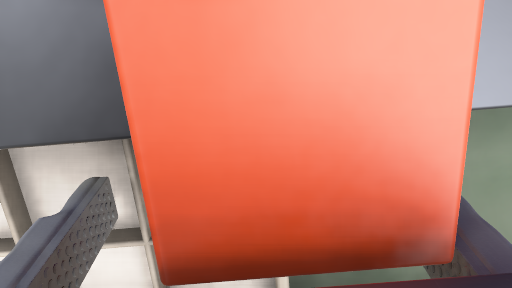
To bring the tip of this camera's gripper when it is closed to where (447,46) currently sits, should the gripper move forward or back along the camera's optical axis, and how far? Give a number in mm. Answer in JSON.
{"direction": "back", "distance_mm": 89}

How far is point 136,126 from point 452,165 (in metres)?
0.066

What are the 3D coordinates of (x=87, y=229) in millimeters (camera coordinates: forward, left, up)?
(135, 58, -30)

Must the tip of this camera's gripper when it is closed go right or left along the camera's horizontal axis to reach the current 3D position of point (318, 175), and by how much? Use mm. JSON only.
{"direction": "right", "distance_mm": 17}

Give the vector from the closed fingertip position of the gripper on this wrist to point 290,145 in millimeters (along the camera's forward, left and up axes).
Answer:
(-83, -11, 17)

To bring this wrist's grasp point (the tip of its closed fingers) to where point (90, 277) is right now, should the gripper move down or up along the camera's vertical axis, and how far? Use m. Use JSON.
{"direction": "down", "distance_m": 0.049}

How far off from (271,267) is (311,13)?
0.185 feet

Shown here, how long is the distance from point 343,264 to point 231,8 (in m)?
0.062

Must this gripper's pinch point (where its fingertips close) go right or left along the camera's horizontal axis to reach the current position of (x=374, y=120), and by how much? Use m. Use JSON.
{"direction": "right", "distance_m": 0.028}

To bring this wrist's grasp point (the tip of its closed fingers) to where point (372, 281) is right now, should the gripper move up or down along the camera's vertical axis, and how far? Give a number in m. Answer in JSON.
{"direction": "down", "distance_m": 0.056}

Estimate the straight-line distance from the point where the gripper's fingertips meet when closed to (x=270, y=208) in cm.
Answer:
7.8

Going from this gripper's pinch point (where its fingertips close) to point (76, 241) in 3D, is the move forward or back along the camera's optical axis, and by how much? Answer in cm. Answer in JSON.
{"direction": "back", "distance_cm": 3.5}

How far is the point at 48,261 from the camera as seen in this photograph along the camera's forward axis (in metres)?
0.111

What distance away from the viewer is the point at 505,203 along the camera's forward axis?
7.62 inches

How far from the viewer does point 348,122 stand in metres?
0.079

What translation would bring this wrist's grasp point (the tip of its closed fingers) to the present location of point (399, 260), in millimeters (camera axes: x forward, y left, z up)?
(-72, -37, -9)

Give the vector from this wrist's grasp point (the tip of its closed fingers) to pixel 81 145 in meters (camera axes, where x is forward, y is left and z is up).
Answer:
(0.008, 0.073, 0.017)

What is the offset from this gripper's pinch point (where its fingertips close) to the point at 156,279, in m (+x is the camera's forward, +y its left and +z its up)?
(0.021, 0.043, -0.046)

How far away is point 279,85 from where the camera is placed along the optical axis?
76mm

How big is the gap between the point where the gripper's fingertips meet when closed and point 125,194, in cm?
5.9
